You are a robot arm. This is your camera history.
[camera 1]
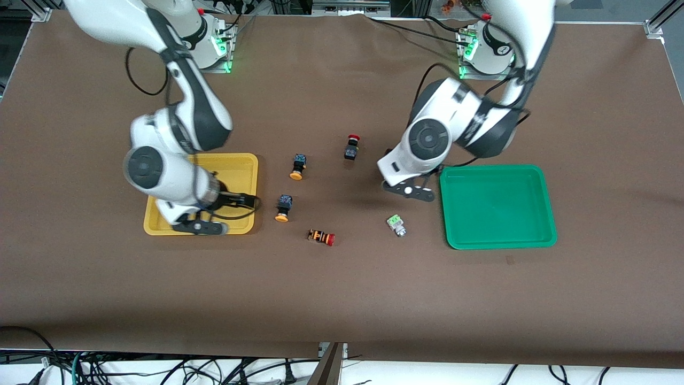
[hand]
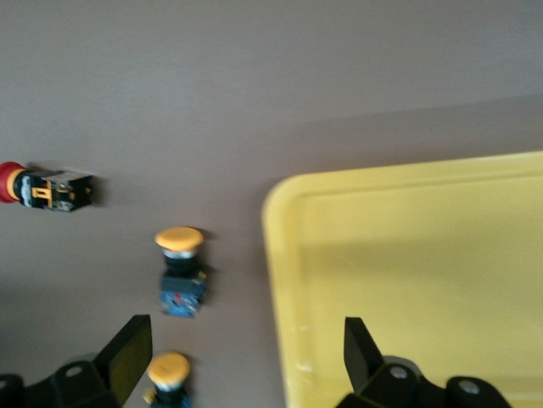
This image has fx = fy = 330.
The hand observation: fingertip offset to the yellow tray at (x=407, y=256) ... 13.0 cm right / 0.0 cm up / 12.5 cm forward
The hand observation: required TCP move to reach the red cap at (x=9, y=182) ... 21.5 cm left / 6.6 cm up / 12.7 cm forward
